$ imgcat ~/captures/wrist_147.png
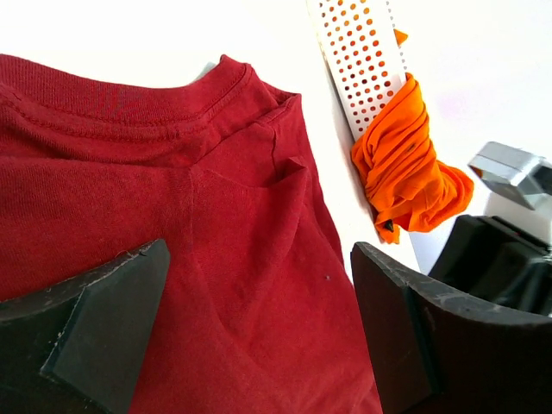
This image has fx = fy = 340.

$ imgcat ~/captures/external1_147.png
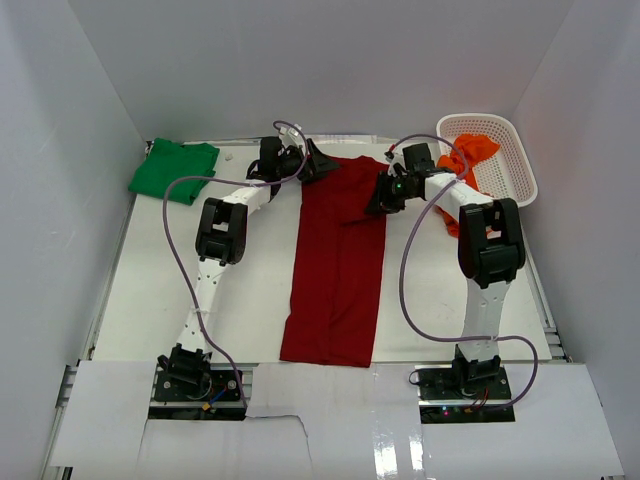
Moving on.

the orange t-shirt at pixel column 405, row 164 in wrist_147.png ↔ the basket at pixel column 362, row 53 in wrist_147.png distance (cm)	13.9
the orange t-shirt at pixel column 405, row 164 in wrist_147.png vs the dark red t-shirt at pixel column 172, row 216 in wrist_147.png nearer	dark red t-shirt
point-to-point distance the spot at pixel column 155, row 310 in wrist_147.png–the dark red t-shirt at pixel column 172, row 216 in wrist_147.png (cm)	4.1
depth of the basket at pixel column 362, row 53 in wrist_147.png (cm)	39.0
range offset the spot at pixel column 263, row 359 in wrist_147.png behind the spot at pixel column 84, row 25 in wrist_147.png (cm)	4.1
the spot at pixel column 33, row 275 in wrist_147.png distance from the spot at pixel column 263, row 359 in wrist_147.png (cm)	12.5
